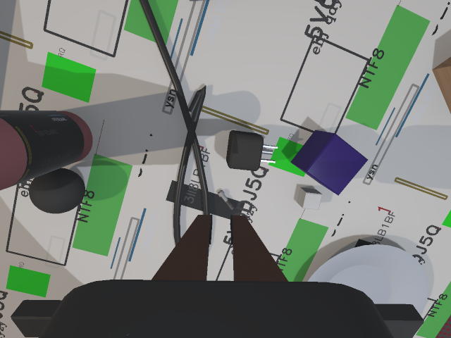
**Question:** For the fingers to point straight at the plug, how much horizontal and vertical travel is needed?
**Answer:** I'd say 2.0 centimeters right and 0.2 centimeters up.

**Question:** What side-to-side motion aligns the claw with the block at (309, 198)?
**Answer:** Probably 8.4 centimeters right.

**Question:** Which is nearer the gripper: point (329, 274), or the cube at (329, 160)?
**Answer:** The answer is the cube at (329, 160).

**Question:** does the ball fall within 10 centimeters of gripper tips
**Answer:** no

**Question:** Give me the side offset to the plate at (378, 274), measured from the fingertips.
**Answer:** Looks like 17.9 centimeters right.

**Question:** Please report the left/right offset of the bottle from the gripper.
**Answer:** 11.6 centimeters left, more or less.

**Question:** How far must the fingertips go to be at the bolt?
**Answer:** Looks like 11.1 centimeters.

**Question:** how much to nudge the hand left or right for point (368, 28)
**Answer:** Just about 13.0 centimeters right.

